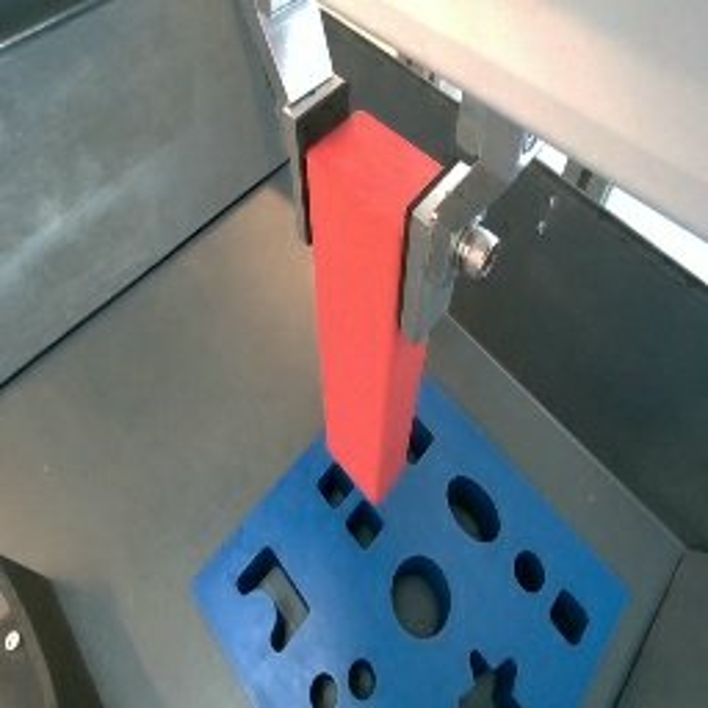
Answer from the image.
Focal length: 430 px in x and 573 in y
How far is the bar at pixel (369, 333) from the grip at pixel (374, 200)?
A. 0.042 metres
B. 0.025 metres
A
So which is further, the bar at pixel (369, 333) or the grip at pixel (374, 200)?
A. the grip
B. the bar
B
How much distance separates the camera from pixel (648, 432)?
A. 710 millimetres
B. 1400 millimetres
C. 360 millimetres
C
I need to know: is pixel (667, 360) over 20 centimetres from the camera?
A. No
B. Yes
B
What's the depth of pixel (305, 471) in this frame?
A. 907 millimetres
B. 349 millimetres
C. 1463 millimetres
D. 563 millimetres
B
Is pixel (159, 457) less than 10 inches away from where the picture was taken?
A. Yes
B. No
B
